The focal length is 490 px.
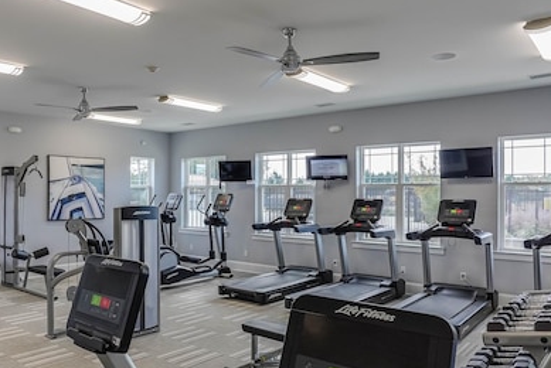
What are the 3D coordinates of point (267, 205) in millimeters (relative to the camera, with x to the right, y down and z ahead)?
(-177, 411, 9100)

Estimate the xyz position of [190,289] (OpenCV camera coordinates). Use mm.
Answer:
(-1327, 1639, 7431)

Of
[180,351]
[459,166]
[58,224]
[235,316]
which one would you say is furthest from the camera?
[58,224]

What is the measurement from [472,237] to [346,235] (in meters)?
2.37

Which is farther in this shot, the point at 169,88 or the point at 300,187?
the point at 300,187

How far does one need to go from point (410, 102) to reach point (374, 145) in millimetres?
816

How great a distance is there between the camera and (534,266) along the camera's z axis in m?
5.83

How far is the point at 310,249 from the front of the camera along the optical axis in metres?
8.45

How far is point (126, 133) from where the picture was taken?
30.8 ft

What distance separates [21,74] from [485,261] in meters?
6.18

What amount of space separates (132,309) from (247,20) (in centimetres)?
282

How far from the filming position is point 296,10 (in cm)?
365

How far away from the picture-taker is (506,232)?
22.3 feet

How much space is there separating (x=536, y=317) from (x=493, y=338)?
16.8 inches

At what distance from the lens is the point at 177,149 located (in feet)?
33.8

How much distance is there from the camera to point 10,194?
746 cm

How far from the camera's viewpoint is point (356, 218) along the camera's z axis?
23.3ft

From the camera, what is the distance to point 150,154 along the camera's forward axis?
9922mm

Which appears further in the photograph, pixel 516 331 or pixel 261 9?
pixel 261 9

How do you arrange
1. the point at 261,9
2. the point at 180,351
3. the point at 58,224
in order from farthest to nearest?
the point at 58,224 → the point at 180,351 → the point at 261,9

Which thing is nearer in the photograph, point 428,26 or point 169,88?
point 428,26

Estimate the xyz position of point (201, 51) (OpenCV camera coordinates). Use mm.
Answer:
(-701, -1247, 4569)

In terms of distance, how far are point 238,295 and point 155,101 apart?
9.87ft
